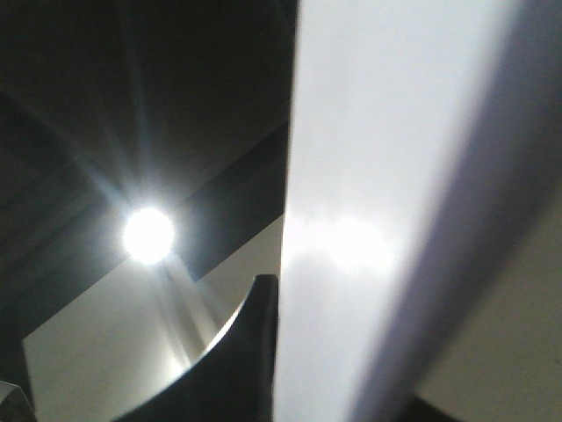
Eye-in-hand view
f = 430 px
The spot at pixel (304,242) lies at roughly 3 inches from the camera.
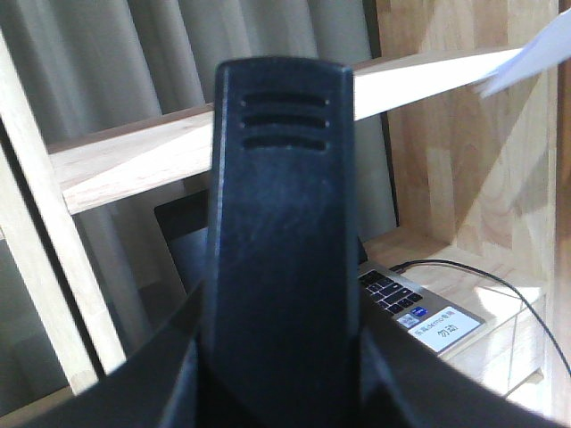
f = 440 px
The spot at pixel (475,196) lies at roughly 28 inches from the camera.
